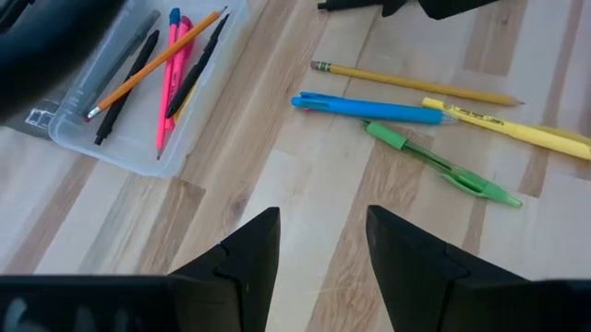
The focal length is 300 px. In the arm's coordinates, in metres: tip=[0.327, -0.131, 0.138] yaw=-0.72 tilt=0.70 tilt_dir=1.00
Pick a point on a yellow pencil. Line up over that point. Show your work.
Yellow pencil: pixel (436, 88)
Where the gripper would land: (332, 251)
Offset right in the picture ≈ 0.099 m
Offset up in the picture ≈ 0.140 m
Picture right, in the arm's axes = (cos(yaw), sin(yaw)) = (cos(-0.72), sin(-0.72)) = (0.752, -0.659)
Picture up, in the arm's axes = (-sin(yaw), cos(yaw)) = (0.659, 0.752)
Move = offset right · picture right + offset up · picture up = 0.099 · (0.752, -0.659) + 0.140 · (0.659, 0.752) = (0.167, 0.040) m
New position = tip + move = (0.327, -0.131) + (0.167, 0.040) = (0.494, -0.091) m
Distance to move = √(0.167² + 0.040²) = 0.172 m
Already lined up (within 0.02 m)? 0.172 ≥ 0.02, so no
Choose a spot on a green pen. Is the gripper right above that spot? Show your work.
Green pen: pixel (468, 183)
Where the gripper would land: (332, 251)
Offset right in the picture ≈ 0.110 m
Offset up in the picture ≈ 0.050 m
Picture right, in the arm's axes = (cos(yaw), sin(yaw)) = (cos(-0.72), sin(-0.72)) = (0.752, -0.659)
Picture up, in the arm's axes = (-sin(yaw), cos(yaw)) = (0.659, 0.752)
Move = offset right · picture right + offset up · picture up = 0.110 · (0.752, -0.659) + 0.050 · (0.659, 0.752) = (0.116, -0.035) m
New position = tip + move = (0.327, -0.131) + (0.116, -0.035) = (0.443, -0.166) m
Distance to move = √(0.116² + (-0.035)²) = 0.121 m
Lined up (within 0.02 m)? 0.121 ≥ 0.02, so no
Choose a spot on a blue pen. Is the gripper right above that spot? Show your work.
Blue pen: pixel (331, 104)
Where the gripper would land: (332, 251)
Offset right in the picture ≈ 0.004 m
Offset up in the picture ≈ 0.129 m
Picture right, in the arm's axes = (cos(yaw), sin(yaw)) = (cos(-0.72), sin(-0.72)) = (0.752, -0.659)
Picture up, in the arm's axes = (-sin(yaw), cos(yaw)) = (0.659, 0.752)
Move = offset right · picture right + offset up · picture up = 0.004 · (0.752, -0.659) + 0.129 · (0.659, 0.752) = (0.088, 0.094) m
New position = tip + move = (0.327, -0.131) + (0.088, 0.094) = (0.415, -0.037) m
Distance to move = √(0.088² + 0.094²) = 0.129 m
Lined up (within 0.02 m)? 0.129 ≥ 0.02, so no
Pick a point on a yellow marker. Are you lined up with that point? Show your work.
Yellow marker: pixel (550, 138)
Where the gripper would land: (332, 251)
Offset right in the picture ≈ 0.176 m
Offset up in the picture ≈ 0.083 m
Picture right, in the arm's axes = (cos(yaw), sin(yaw)) = (cos(-0.72), sin(-0.72)) = (0.752, -0.659)
Picture up, in the arm's axes = (-sin(yaw), cos(yaw)) = (0.659, 0.752)
Move = offset right · picture right + offset up · picture up = 0.176 · (0.752, -0.659) + 0.083 · (0.659, 0.752) = (0.187, -0.054) m
New position = tip + move = (0.327, -0.131) + (0.187, -0.054) = (0.514, -0.185) m
Distance to move = √(0.187² + (-0.054)²) = 0.195 m
Lined up (within 0.02 m)? 0.195 ≥ 0.02, so no
